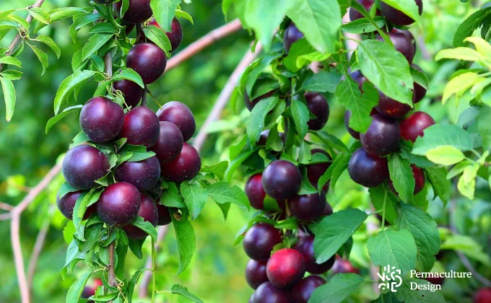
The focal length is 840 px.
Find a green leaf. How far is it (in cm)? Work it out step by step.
Location: (421, 235)
Edge pixels: (409, 205), (432, 266)
Size in the image = √((432 − 409)² + (266 − 205)²) = 65 px
Actual size ≈ 5.0 cm
Depth = focal length × actual size / size in the image = 840 × 5.0 / 65 = 64.6 cm
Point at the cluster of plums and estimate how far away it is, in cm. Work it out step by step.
Location: (131, 173)
Edge pixels: (68, 218), (188, 108)
Size in the image = √((188 − 68)² + (218 − 108)²) = 163 px
Actual size ≈ 11.2 cm
Depth = focal length × actual size / size in the image = 840 × 11.2 / 163 = 57.7 cm
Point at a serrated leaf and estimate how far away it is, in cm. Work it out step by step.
Location: (336, 232)
Edge pixels: (315, 260), (357, 209)
Size in the image = √((357 − 315)² + (260 − 209)²) = 66 px
Actual size ≈ 5.0 cm
Depth = focal length × actual size / size in the image = 840 × 5.0 / 66 = 63.6 cm
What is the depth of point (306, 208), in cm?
67.9
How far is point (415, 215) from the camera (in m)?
0.644
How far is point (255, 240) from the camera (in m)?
0.689
